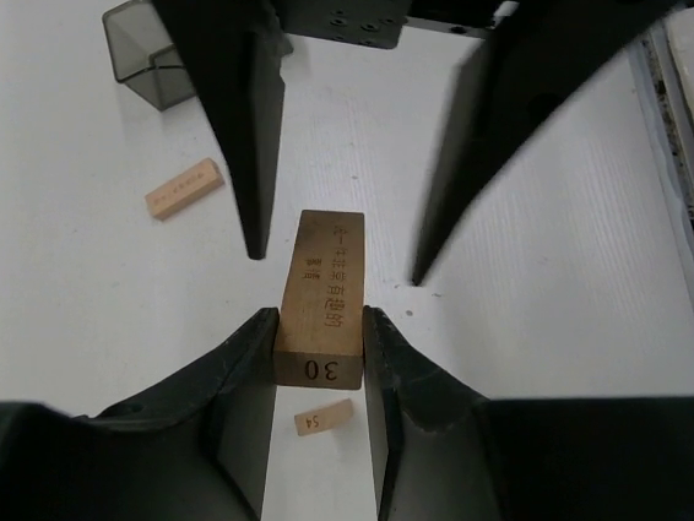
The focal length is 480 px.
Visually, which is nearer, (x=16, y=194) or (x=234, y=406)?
(x=234, y=406)

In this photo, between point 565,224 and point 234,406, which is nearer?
point 234,406

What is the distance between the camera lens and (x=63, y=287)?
472mm

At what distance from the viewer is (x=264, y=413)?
111 millimetres

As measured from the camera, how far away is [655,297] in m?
0.361

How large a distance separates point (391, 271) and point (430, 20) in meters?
0.287

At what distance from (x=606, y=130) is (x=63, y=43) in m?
0.570

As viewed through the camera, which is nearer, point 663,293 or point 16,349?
point 663,293

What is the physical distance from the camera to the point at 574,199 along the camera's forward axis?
38.6 cm

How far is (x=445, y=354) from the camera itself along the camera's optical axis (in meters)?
0.384

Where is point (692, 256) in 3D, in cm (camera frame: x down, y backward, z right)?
(-0.3, -36.1, 25.8)

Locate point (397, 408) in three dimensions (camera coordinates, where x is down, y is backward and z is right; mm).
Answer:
(23, -75, 8)

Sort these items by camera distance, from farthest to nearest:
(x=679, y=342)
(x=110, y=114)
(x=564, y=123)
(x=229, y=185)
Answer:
(x=110, y=114) → (x=229, y=185) → (x=564, y=123) → (x=679, y=342)

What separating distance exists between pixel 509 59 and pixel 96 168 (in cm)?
49.3

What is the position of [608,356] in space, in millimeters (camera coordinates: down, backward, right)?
(72, -359, 196)

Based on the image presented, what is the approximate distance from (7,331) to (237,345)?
0.489 meters

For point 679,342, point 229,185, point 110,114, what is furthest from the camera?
point 110,114

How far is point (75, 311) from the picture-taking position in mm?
463

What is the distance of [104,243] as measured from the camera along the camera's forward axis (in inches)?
18.56

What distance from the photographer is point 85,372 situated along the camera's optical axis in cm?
44.8

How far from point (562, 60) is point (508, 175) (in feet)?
1.045

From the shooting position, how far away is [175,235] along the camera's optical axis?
1.497ft

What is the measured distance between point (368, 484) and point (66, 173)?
1.413 feet
